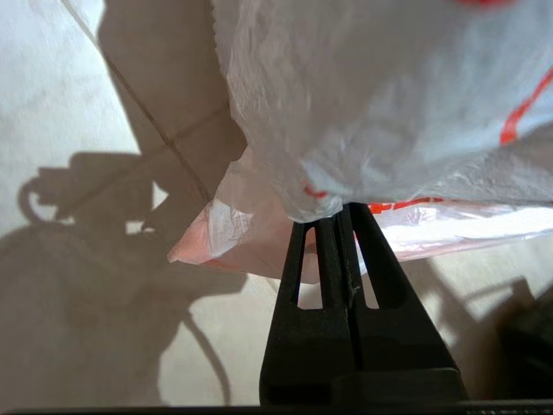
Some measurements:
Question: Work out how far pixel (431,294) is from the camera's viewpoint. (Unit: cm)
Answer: 38.1 cm

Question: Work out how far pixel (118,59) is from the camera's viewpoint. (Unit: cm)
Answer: 25.3 cm

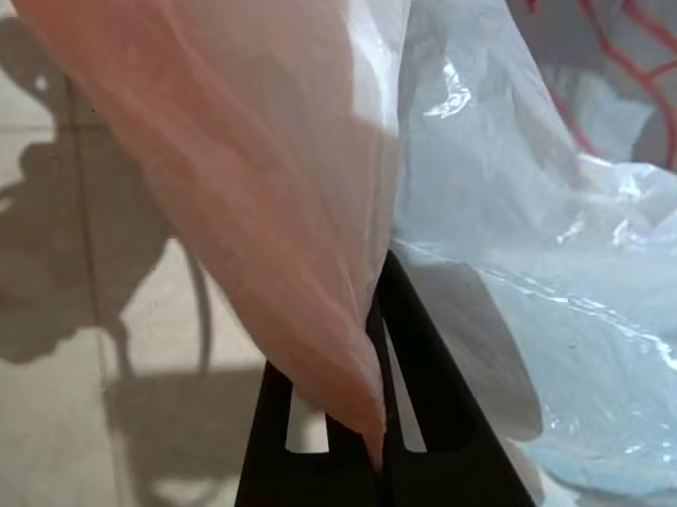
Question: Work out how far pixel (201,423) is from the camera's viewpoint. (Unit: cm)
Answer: 43.0 cm

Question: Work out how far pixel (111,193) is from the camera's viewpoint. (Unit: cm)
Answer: 37.3 cm

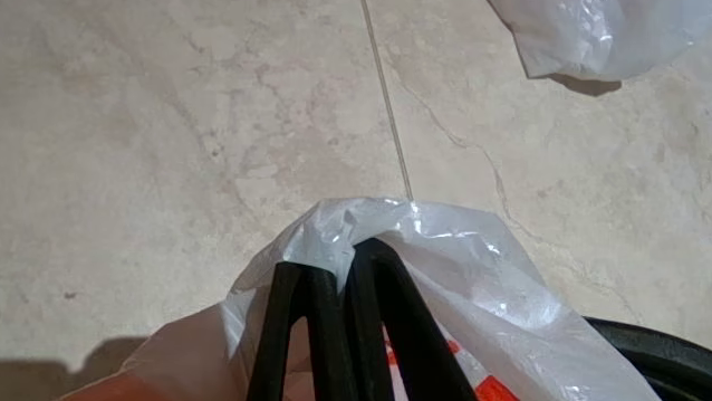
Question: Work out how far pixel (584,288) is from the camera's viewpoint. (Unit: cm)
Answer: 50.5 cm

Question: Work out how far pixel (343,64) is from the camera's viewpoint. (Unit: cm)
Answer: 51.3 cm

